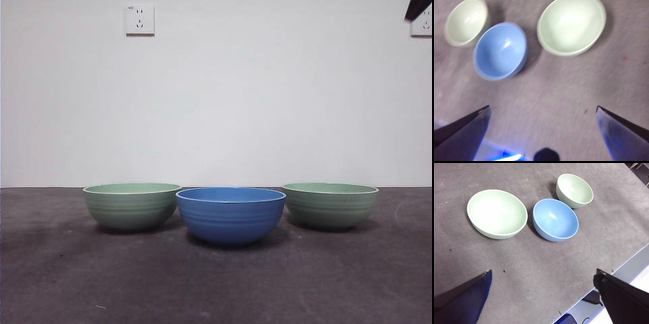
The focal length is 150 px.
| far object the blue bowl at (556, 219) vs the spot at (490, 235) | the blue bowl at (556, 219) |
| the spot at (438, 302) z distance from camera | 2.7 inches |
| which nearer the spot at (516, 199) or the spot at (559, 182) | the spot at (516, 199) |
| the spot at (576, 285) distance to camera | 15.8 inches |
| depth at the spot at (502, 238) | 14.2 inches |
